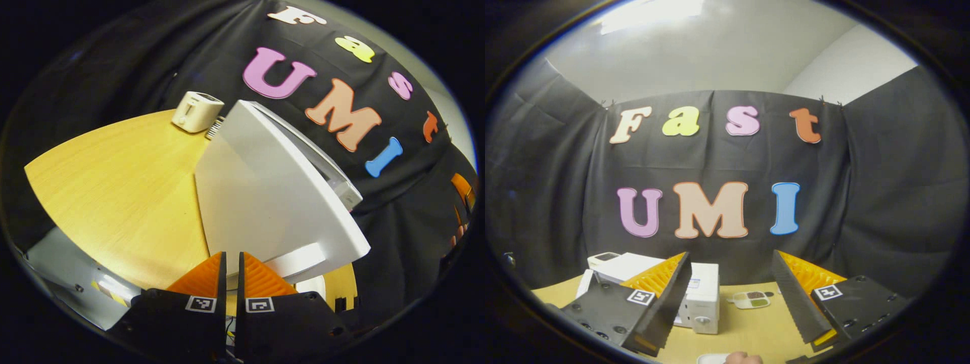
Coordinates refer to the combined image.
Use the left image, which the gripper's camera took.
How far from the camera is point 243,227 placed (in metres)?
0.210

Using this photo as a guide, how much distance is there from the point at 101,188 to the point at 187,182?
8.48 inches

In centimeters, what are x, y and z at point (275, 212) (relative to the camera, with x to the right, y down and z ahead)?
(3.7, 3.8, 17.3)

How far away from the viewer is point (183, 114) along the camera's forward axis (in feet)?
1.735

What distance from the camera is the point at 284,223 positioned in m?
0.159

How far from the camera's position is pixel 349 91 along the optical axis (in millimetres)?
520

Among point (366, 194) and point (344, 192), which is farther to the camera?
point (366, 194)

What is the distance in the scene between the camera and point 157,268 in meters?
0.198

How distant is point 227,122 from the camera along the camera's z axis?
32.0cm

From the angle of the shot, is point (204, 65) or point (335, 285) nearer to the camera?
point (335, 285)

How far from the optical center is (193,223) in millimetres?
317

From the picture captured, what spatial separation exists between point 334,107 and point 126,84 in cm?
92.2

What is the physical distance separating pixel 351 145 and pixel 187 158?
30.08 inches

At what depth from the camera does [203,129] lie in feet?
2.248

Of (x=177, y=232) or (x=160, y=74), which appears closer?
(x=177, y=232)

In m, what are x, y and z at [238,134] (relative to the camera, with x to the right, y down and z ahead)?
(-0.007, -0.096, 0.275)

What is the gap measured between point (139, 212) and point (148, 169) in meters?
0.137
